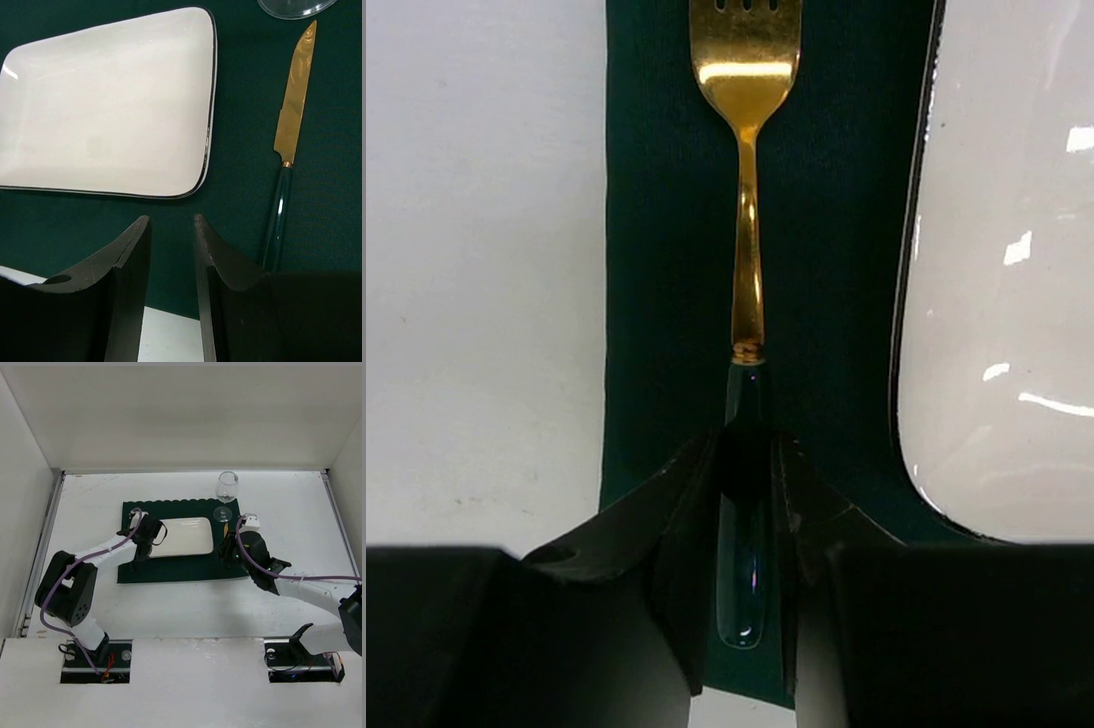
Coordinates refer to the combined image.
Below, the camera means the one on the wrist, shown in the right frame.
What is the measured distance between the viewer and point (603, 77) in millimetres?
170

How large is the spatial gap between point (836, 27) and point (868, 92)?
0.016m

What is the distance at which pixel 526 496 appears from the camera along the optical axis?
0.221 m

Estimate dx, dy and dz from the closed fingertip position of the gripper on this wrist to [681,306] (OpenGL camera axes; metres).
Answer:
(-0.020, 0.034, -0.015)

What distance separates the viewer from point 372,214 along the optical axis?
8.39 inches

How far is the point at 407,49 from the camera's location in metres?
0.191

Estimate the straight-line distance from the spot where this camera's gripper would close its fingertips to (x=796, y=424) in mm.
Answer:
16

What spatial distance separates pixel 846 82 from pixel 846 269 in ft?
0.143

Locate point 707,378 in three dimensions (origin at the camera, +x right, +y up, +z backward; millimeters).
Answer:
(-6, -4, -167)

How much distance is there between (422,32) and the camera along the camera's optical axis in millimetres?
188

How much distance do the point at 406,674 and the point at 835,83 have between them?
0.464ft

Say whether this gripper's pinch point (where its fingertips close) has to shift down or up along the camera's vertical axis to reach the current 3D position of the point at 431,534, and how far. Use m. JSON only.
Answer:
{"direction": "down", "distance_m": 0.050}

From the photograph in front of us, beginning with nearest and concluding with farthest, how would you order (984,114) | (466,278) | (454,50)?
(984,114)
(454,50)
(466,278)

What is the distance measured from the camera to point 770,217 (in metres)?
0.149

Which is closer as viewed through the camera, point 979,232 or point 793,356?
point 979,232

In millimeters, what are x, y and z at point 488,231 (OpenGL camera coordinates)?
(-77, 43, -197)

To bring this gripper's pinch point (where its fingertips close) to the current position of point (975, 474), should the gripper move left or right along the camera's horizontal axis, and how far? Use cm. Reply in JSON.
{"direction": "right", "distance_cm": 4.9}

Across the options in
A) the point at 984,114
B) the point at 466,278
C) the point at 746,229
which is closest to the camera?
the point at 984,114

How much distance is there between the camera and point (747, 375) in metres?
0.144

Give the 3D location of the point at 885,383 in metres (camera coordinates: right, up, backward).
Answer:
(0.041, -0.005, -0.152)

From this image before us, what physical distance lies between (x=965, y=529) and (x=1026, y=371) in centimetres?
4.0

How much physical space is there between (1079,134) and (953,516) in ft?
0.290

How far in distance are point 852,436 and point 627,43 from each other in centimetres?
11.7

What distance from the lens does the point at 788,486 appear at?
100 mm

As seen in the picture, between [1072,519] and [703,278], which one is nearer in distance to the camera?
[1072,519]

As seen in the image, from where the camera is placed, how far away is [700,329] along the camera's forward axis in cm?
16.4

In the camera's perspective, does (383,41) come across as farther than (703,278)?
Yes
